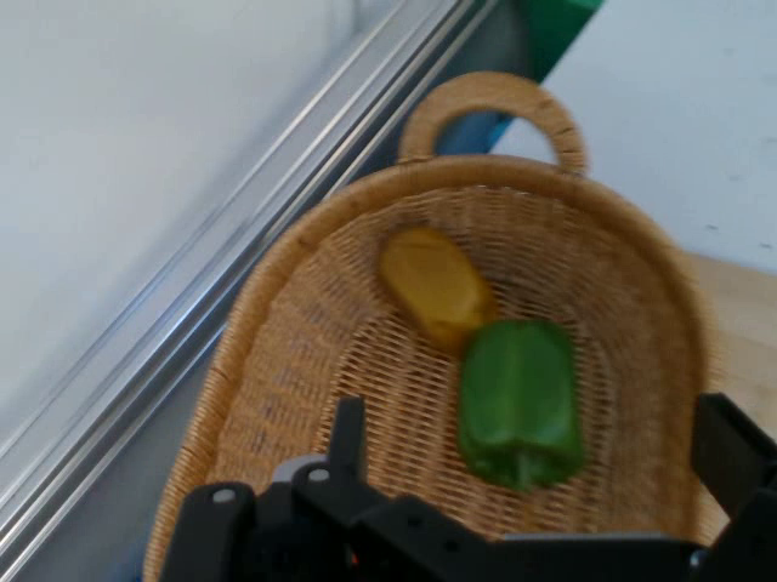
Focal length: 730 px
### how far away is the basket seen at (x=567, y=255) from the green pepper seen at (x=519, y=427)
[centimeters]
Roughly 13.5 centimeters

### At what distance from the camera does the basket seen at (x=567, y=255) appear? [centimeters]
Roughly 45.4 centimeters

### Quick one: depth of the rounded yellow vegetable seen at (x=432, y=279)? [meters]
Roughly 0.432 meters

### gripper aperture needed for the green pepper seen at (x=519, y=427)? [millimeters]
Roughly 59 millimeters

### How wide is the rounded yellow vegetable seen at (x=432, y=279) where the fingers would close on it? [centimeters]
Roughly 4.8 centimeters

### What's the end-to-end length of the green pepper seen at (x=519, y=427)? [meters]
Roughly 0.089 meters

